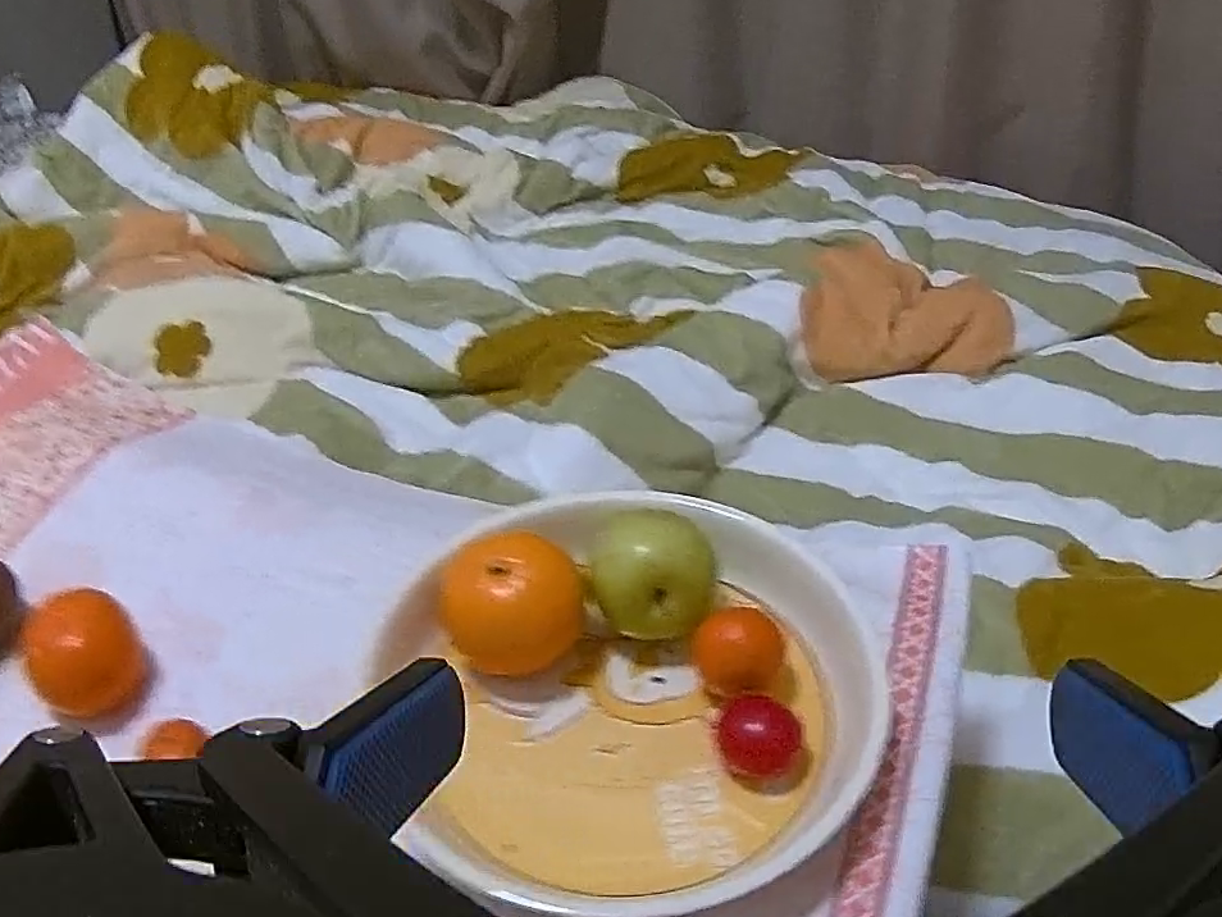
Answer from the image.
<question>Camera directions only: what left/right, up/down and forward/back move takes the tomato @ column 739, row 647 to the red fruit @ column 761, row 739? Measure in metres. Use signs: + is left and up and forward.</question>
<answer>(-0.008, -0.030, -0.023)</answer>
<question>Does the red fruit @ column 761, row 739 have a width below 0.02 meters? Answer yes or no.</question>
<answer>no</answer>
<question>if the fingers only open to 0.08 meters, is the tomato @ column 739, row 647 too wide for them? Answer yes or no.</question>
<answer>no</answer>
